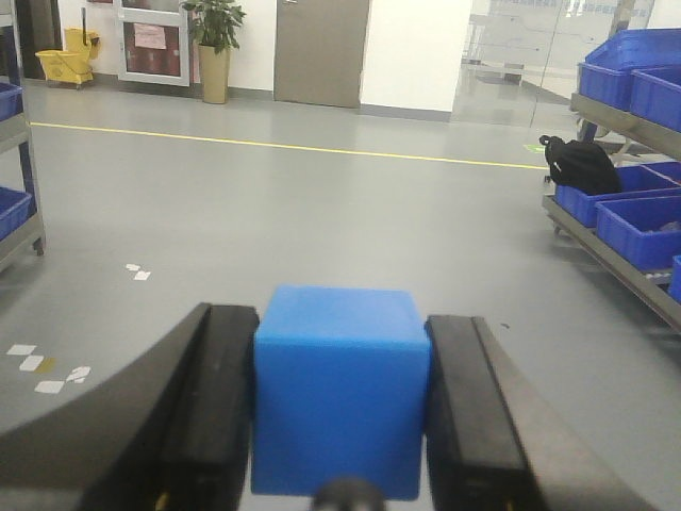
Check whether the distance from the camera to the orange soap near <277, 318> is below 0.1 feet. This image doesn't seem to have an orange soap in it.
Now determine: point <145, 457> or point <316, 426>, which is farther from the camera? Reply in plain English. Point <316, 426> sits farther back.
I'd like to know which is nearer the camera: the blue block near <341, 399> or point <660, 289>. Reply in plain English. It's the blue block near <341, 399>.
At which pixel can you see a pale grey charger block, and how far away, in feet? I can't see the pale grey charger block here.
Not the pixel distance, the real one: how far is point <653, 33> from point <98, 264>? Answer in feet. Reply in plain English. Just about 7.8 feet.
